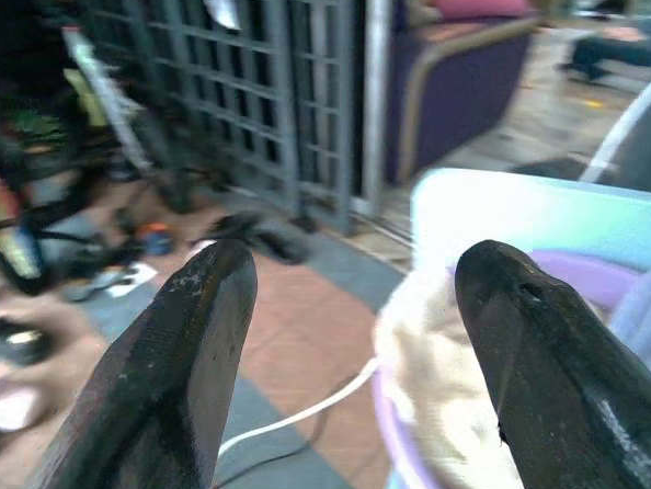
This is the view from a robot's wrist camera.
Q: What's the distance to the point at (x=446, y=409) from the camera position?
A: 29.5 cm
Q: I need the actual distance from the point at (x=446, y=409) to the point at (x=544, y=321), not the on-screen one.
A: 25.0 cm
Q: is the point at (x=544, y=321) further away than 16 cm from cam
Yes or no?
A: No
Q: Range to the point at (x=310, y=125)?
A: 127.2 cm
